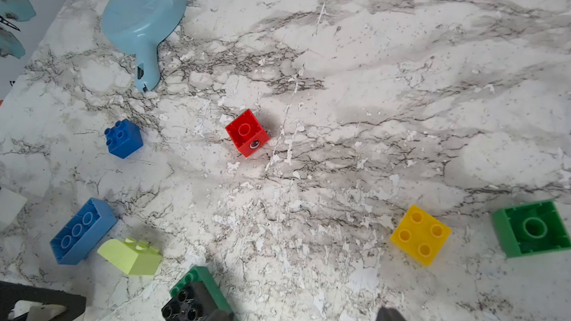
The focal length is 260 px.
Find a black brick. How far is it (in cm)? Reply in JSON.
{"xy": [182, 312], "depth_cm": 20.6}
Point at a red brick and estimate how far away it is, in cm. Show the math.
Position in the image: (247, 134)
Endpoints: (235, 118), (258, 148)
Span in the image = sqrt((258 - 235)^2 + (148 - 118)^2) = 38 px
Physical span ≈ 3.8 cm
Depth = focal length * physical span / span in the image = 260 * 3.8 / 38 = 26.0 cm
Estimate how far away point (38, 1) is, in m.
0.508
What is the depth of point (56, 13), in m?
0.535
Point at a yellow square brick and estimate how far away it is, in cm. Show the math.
Position in the image: (421, 234)
Endpoints: (407, 254), (433, 216)
Span in the image = sqrt((433 - 407)^2 + (254 - 216)^2) = 46 px
Physical span ≈ 3.3 cm
Depth = focal length * physical span / span in the image = 260 * 3.3 / 46 = 18.7 cm
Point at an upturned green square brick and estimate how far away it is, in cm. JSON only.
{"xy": [532, 227], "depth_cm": 18.3}
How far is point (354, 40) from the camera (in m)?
0.291
